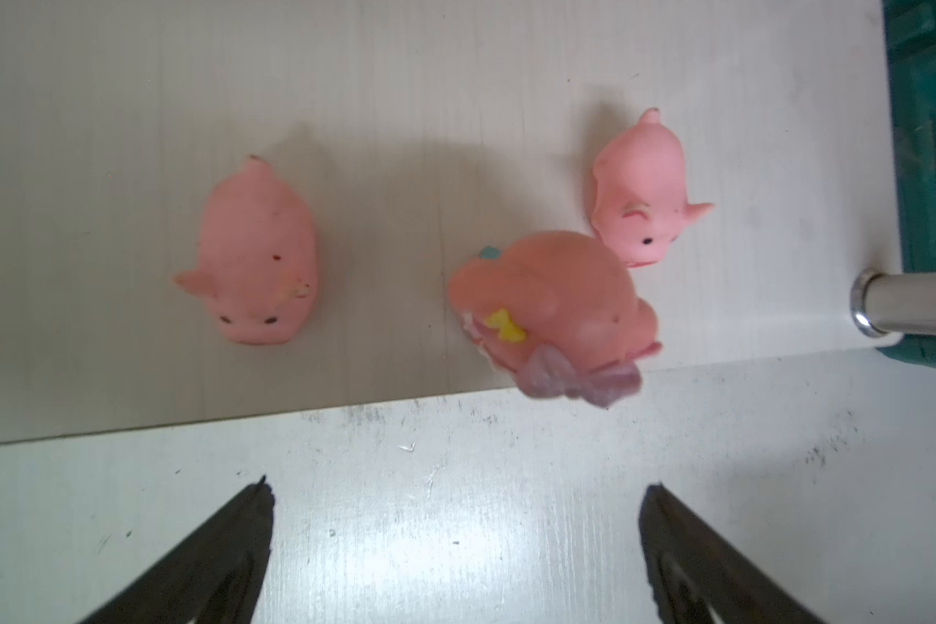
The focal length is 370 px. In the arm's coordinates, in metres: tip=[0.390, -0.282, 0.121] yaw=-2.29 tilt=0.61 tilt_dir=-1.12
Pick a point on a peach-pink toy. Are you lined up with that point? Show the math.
Peach-pink toy: at (254, 278)
Spot straight below the gripper: (405, 417)
Offset right in the image: about -0.052 m
Offset up in the image: about 0.055 m
Image right, in the arm's axes = (cos(yaw), sin(yaw)) = (cos(-2.29), sin(-2.29)) = (-0.659, -0.752)
Image up, in the arm's axes = (-sin(yaw), cos(yaw)) = (0.752, -0.659)
Move = offset right * image right + offset up * image up = -0.052 * (-0.659, -0.752) + 0.055 * (0.752, -0.659) = (0.076, 0.003) m
New position = tip + move = (0.390, -0.282) + (0.076, 0.003) = (0.466, -0.279) m
Distance to move = sqrt(0.076^2 + 0.003^2) = 0.076 m
Lined up (within 0.02 m)? 0.076 >= 0.02, so no
